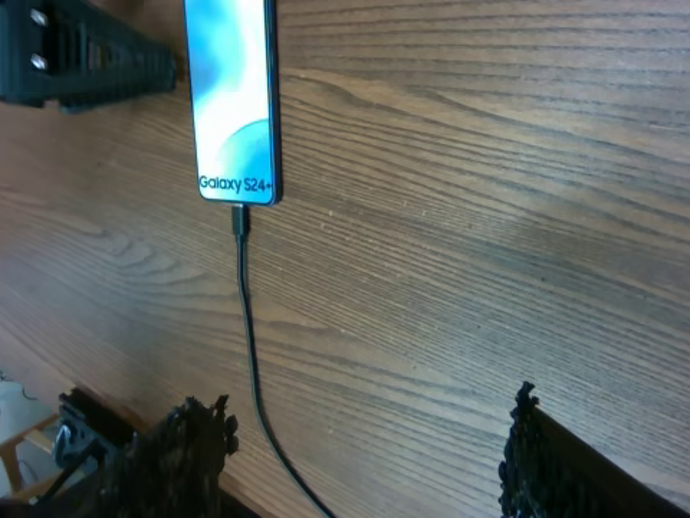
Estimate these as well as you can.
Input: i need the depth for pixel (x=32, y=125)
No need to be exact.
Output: Depth: 47 cm.
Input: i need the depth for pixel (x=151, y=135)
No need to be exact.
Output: Depth: 38 cm.
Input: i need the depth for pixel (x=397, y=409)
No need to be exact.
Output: Depth: 31 cm.
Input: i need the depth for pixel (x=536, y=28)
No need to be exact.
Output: Depth: 22 cm.
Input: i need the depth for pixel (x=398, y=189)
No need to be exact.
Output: Depth: 28 cm.
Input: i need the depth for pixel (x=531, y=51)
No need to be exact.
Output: Depth: 22 cm.
